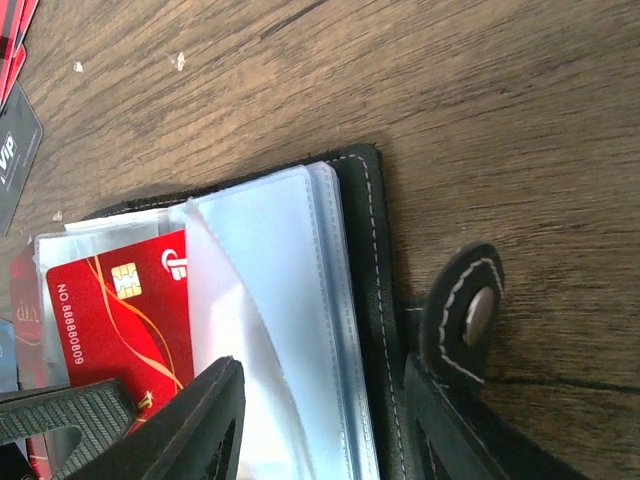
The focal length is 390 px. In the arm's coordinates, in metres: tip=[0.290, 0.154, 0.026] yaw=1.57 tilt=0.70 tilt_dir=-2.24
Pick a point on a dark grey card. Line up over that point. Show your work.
Dark grey card: pixel (21, 129)
Where the gripper would land: (334, 375)
Gap right in the image ≈ -0.212 m
Gap up in the image ≈ 0.094 m
Image right, in the arm's axes = (cos(yaw), sin(yaw)) = (cos(1.57), sin(1.57)) = (0.001, 1.000)
Image up, in the arm's axes = (-sin(yaw), cos(yaw)) = (-1.000, 0.001)
Move = gap right × image right + gap up × image up = -0.212 × (0.001, 1.000) + 0.094 × (-1.000, 0.001) = (-0.094, -0.212) m
Goal = tip + move = (0.290, 0.154) + (-0.094, -0.212) = (0.196, -0.058) m
Length of the move = √((-0.094)² + (-0.212)²) = 0.232 m
Lined up already (within 0.02 m)? 0.232 ≥ 0.02, so no
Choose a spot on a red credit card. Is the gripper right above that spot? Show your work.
Red credit card: pixel (121, 307)
Where the gripper would land: (334, 375)
Gap right in the image ≈ -0.071 m
Gap up in the image ≈ 0.012 m
Image right, in the arm's axes = (cos(yaw), sin(yaw)) = (cos(1.57), sin(1.57)) = (0.001, 1.000)
Image up, in the arm's axes = (-sin(yaw), cos(yaw)) = (-1.000, 0.001)
Move = gap right × image right + gap up × image up = -0.071 × (0.001, 1.000) + 0.012 × (-1.000, 0.001) = (-0.012, -0.071) m
Goal = tip + move = (0.290, 0.154) + (-0.012, -0.071) = (0.278, 0.083) m
Length of the move = √((-0.012)² + (-0.071)²) = 0.072 m
Lined up (within 0.02 m)? 0.072 ≥ 0.02, so no
